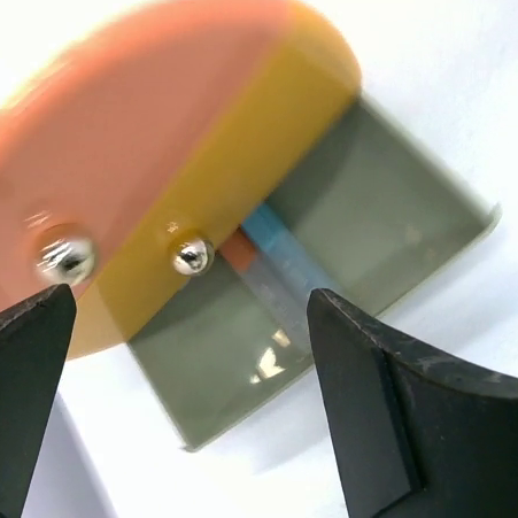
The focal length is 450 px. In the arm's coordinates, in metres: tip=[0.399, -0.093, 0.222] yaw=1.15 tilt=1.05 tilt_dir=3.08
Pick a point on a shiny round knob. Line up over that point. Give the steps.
Shiny round knob: pixel (194, 253)
Going straight down, the gripper lands at: (347, 286)
Gap right in the picture ≈ -0.039 m
Gap up in the picture ≈ 0.019 m
Picture right, in the arm's axes = (cos(yaw), sin(yaw)) = (cos(1.15), sin(1.15)) = (0.408, 0.913)
Picture up, in the arm's axes = (-sin(yaw), cos(yaw)) = (-0.913, 0.408)
Move = gap right * picture right + gap up * picture up = -0.039 * (0.408, 0.913) + 0.019 * (-0.913, 0.408) = (-0.033, -0.028) m
New position = tip + move = (0.399, -0.093) + (-0.033, -0.028) = (0.366, -0.121) m
Length of the move = sqrt((-0.033)^2 + (-0.028)^2) = 0.043 m
Lined up to begin with (within 0.02 m)? 0.043 >= 0.02, so no
